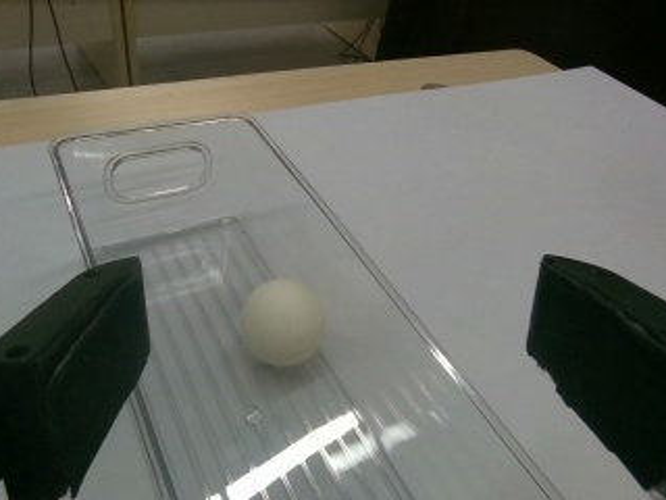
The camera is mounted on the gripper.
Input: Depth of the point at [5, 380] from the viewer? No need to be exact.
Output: It's 2 inches away.
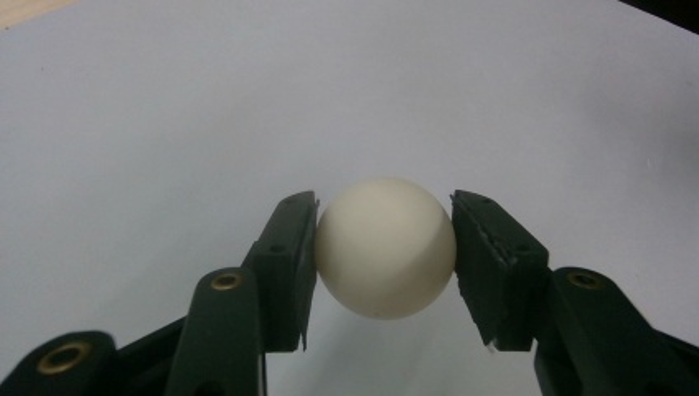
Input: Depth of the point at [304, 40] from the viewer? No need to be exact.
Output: It's 10 inches away.
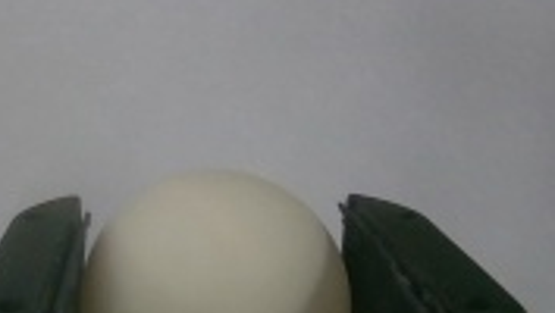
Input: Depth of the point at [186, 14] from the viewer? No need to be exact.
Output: It's 8 inches away.
